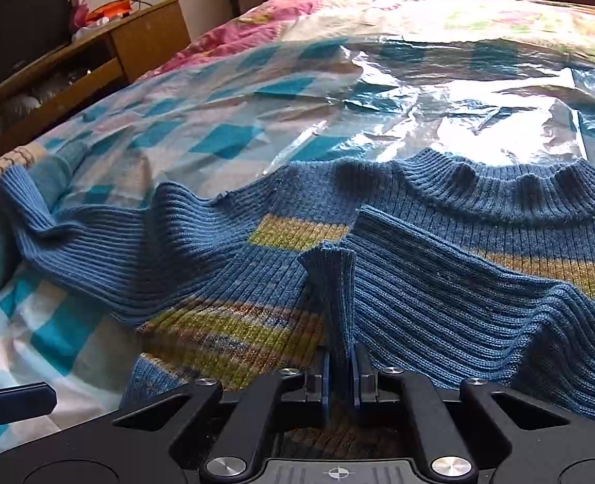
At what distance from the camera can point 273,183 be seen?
264 mm

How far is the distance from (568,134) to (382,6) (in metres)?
0.666

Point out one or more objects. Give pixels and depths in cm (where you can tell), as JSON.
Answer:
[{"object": "bed", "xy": [442, 34]}, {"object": "striped sweater", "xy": [468, 235], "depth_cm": 19.6}]

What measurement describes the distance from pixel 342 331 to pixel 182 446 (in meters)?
0.085

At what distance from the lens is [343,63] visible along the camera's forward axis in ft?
1.415

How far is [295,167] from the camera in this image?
10.48 inches

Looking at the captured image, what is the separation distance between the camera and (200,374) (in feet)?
0.618

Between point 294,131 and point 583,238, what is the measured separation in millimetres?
262

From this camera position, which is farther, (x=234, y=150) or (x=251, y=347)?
(x=234, y=150)

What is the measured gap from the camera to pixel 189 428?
0.069 m

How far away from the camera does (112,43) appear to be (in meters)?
1.138

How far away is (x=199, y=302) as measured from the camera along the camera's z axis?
21.3 centimetres

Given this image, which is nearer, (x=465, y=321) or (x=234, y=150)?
(x=465, y=321)

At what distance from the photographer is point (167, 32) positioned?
1310 millimetres

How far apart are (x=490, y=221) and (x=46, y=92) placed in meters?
1.357

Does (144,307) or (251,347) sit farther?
(144,307)

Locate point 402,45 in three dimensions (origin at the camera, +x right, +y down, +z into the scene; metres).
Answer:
(0.125, -0.250, 0.427)

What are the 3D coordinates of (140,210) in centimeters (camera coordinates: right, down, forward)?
(-12.8, -2.7, 29.3)
